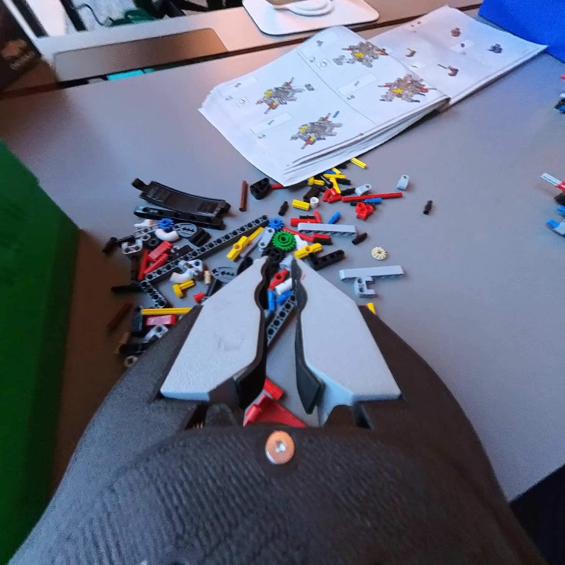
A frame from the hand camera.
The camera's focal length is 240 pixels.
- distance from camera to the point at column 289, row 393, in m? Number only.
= 0.167
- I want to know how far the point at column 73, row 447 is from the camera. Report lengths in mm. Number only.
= 151
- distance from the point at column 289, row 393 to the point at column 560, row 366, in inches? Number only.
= 8.0
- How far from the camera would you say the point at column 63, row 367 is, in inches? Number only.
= 6.8
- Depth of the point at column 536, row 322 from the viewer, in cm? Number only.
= 19.0
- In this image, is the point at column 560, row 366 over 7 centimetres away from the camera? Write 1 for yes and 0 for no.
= 1
